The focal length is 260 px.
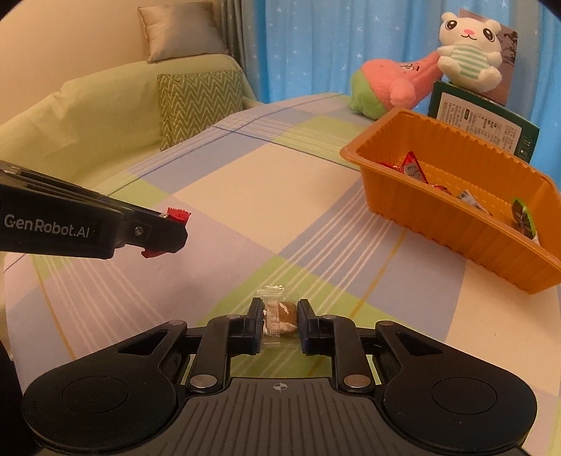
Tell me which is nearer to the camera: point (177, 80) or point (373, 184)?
point (373, 184)

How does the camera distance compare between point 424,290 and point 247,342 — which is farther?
point 424,290

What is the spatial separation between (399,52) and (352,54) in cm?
20.0

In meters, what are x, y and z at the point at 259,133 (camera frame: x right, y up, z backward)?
(-0.032, 0.176, -0.396)

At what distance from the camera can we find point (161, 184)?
289 mm

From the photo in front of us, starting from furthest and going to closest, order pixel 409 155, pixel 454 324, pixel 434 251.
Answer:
1. pixel 409 155
2. pixel 434 251
3. pixel 454 324

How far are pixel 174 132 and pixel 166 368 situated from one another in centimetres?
116.9

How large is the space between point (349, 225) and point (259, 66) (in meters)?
1.311

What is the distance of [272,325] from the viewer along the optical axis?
0.406 ft

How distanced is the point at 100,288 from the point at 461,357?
9.30 inches

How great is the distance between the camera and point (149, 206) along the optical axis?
0.844ft

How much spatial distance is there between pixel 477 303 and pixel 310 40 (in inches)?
45.47

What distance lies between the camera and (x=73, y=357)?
13.2cm

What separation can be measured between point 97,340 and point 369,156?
0.287 m

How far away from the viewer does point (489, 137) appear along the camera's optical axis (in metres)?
0.299

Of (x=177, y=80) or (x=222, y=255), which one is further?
(x=177, y=80)

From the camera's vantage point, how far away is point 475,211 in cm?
15.7

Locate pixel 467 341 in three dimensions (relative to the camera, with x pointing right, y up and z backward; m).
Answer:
(0.139, -0.074, -0.148)

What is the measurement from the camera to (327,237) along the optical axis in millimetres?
226

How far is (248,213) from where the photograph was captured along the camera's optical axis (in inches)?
9.80

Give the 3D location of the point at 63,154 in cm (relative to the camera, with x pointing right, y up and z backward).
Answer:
(-95.2, 38.6, -81.3)

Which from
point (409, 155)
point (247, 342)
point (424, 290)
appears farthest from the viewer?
point (409, 155)

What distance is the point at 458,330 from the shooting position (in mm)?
155
